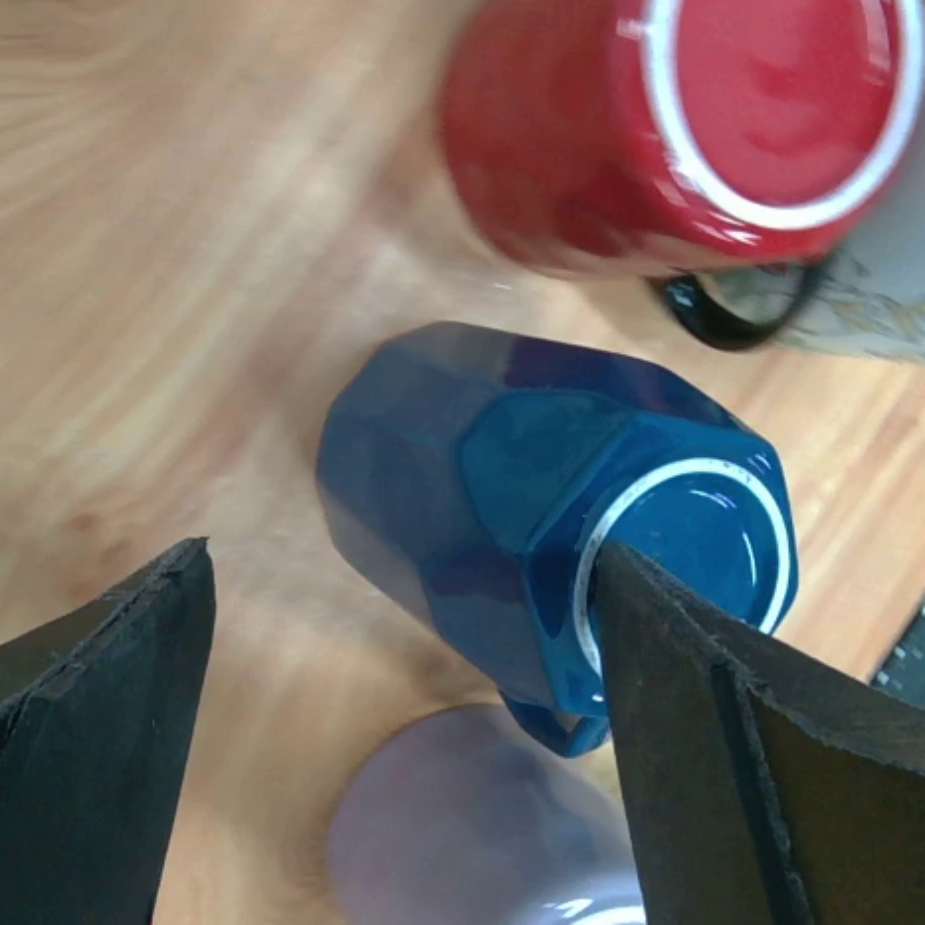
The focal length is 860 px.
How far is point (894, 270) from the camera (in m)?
0.211
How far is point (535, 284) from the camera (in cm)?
25.7
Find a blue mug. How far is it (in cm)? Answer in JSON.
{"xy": [517, 448], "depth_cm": 16.4}
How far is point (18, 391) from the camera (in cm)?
21.4
